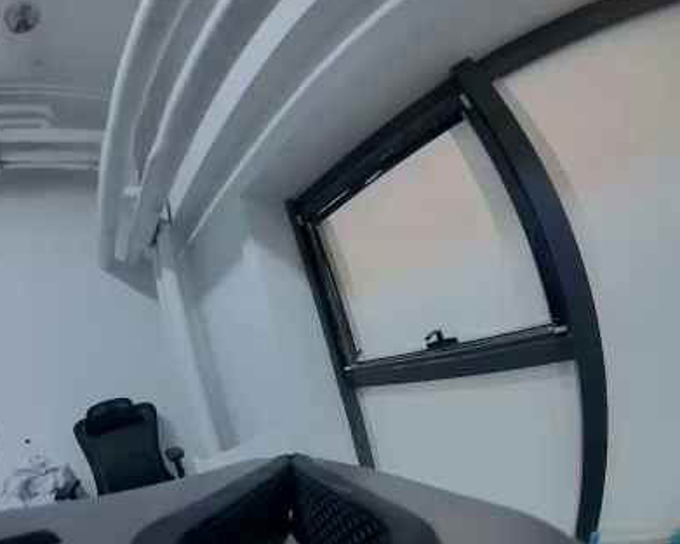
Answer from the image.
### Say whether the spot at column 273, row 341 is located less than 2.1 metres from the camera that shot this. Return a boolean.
true

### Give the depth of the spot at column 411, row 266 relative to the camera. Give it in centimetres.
99.4 centimetres

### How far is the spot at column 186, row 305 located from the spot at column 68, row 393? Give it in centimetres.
95.4 centimetres

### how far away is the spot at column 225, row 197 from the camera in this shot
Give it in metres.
1.176 metres

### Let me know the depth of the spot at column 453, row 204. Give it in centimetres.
89.5 centimetres

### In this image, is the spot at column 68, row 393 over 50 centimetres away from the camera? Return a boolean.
true

